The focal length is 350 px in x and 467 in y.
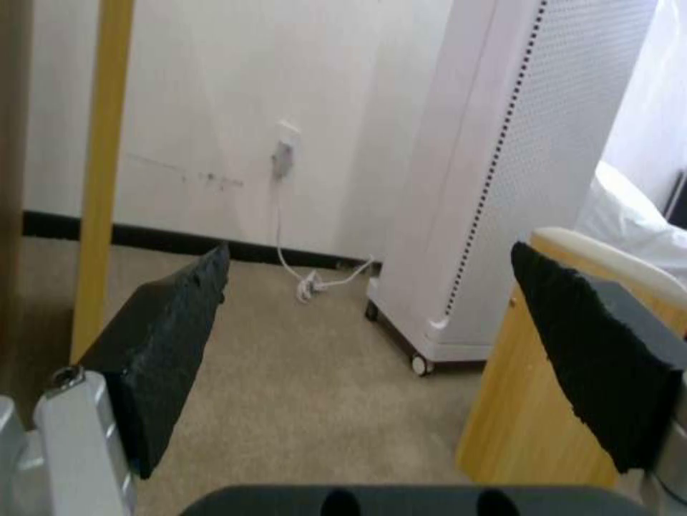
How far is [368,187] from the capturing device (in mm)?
1438

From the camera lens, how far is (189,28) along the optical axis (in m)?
0.94

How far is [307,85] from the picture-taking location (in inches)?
45.90

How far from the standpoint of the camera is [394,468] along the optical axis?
0.67 m

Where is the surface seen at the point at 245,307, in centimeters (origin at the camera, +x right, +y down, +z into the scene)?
(-27.3, 10.3, 96.1)

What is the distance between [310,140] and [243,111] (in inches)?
9.79

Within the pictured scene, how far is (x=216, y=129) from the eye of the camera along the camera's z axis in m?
1.04

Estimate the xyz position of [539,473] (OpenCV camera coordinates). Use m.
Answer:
(0.353, 0.293, 0.625)

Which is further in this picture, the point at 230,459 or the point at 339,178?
the point at 339,178

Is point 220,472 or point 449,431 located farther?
point 449,431

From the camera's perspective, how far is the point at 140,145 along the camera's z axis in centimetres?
95.3

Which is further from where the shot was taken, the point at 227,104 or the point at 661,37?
the point at 661,37

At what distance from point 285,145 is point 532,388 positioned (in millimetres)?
883

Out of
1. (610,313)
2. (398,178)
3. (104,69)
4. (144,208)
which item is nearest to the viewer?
(610,313)

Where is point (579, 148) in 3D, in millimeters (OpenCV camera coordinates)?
(689, -239, 1012)

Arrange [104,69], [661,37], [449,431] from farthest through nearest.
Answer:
[661,37]
[449,431]
[104,69]

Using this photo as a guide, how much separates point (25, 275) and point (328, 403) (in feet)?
2.19

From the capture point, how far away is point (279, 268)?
1.26 metres

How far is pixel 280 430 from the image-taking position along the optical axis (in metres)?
0.65

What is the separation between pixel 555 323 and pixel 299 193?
1.19m

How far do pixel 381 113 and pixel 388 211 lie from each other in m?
0.33

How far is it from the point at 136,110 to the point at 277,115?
401 millimetres

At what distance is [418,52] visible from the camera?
1385 millimetres
